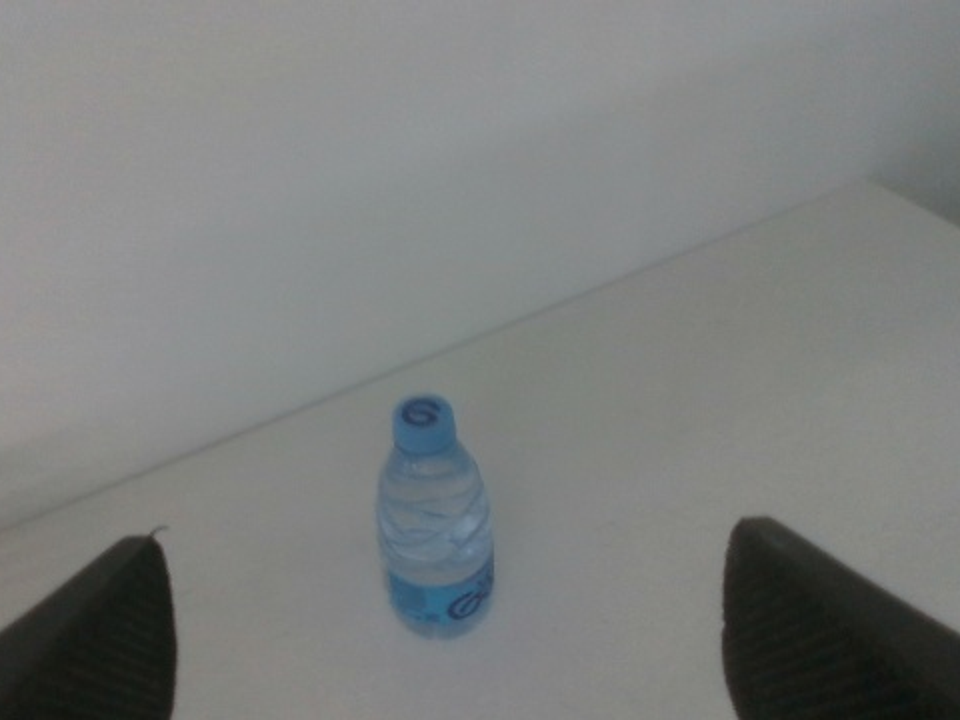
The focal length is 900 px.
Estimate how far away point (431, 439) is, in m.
0.45
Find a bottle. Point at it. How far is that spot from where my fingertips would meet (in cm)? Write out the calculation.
Where the fingertips would meet: pixel (457, 582), depth ≈ 11.9 cm
Bottle: pixel (431, 499), depth ≈ 46.3 cm
Forward = object depth - fingertip depth = 46.3 - 11.9 = 34.4 cm
Right of the fingertips ≈ -0.3 cm
Down from the fingertips ≈ 4.0 cm
Straight-line distance = √(forward² + right² + down²) = √(34.4² + (-0.3)² + 4.0²) = 34.6 cm
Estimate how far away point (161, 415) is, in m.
0.64
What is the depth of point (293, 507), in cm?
62.5
